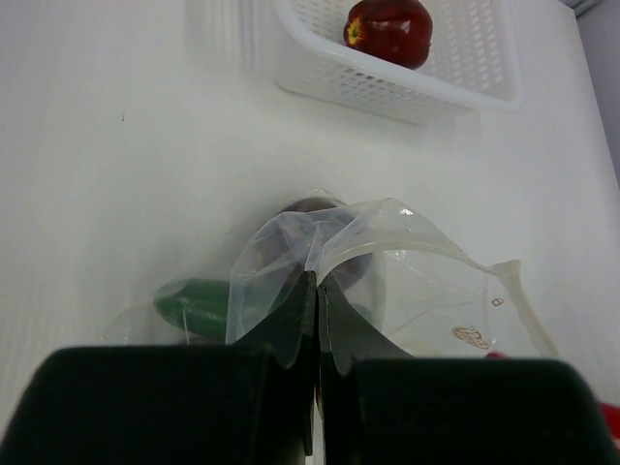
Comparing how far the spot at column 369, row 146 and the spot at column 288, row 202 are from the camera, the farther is the spot at column 369, row 146.
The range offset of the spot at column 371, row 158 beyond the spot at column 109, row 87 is four inches.
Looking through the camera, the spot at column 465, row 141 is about nineteen inches away.
